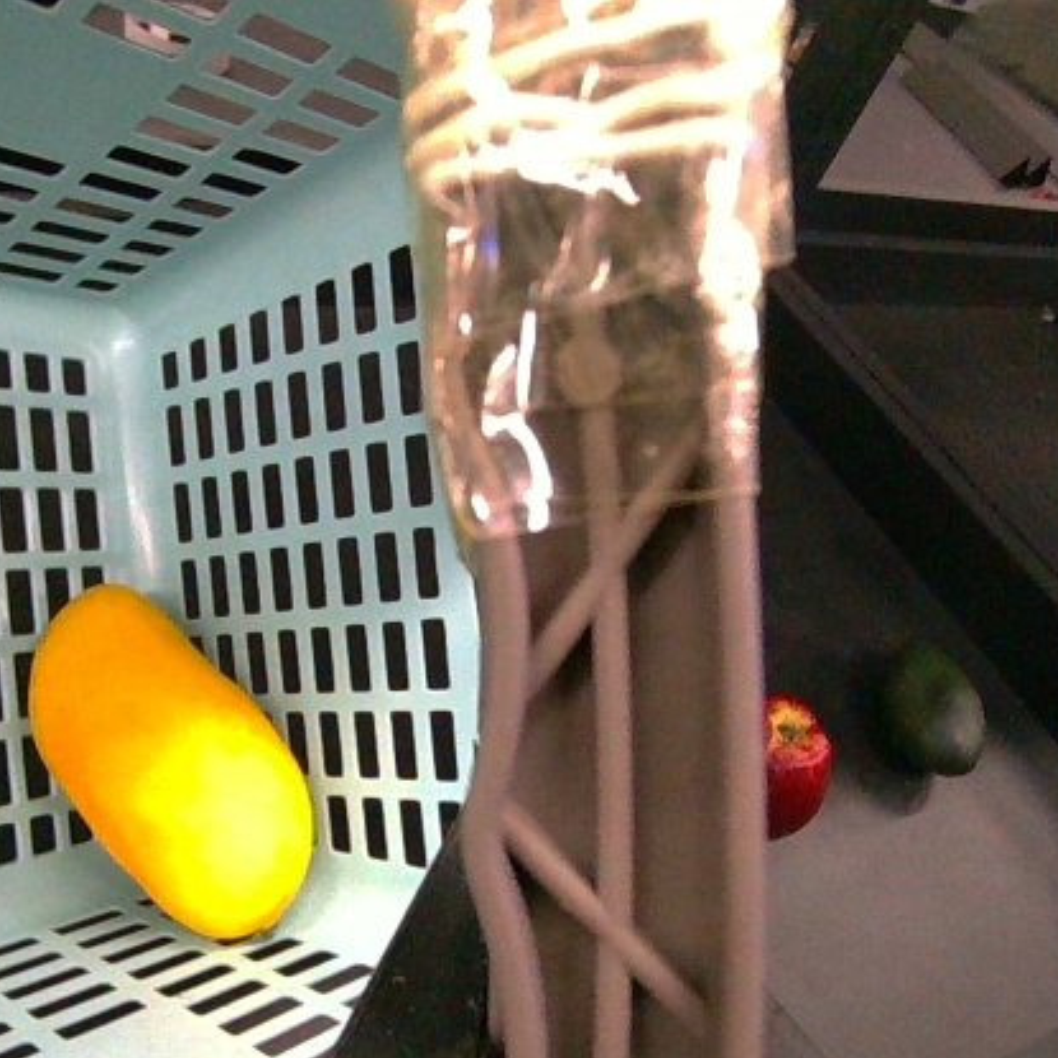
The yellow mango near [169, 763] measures 57 millimeters across.
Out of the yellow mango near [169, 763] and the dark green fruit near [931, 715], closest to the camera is the yellow mango.
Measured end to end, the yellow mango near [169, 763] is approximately 105 millimeters.
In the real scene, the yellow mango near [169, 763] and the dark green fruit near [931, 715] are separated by 584 millimeters, point to point.
